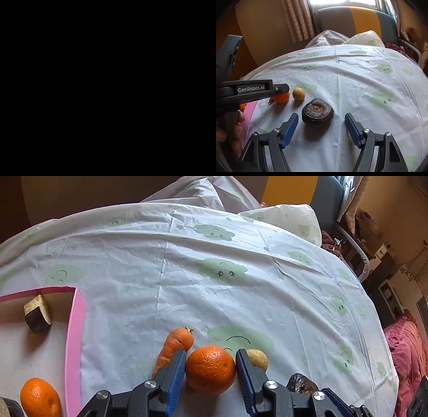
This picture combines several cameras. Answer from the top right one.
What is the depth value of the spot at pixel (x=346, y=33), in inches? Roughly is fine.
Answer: 28 inches.
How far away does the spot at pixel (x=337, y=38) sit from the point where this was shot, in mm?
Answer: 552 millimeters.
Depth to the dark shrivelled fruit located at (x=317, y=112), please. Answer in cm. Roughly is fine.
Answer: 11 centimeters.
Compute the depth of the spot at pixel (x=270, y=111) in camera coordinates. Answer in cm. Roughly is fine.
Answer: 16 centimeters.
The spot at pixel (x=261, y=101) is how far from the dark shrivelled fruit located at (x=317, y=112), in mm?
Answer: 184 millimeters.
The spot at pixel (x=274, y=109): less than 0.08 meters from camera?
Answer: No.
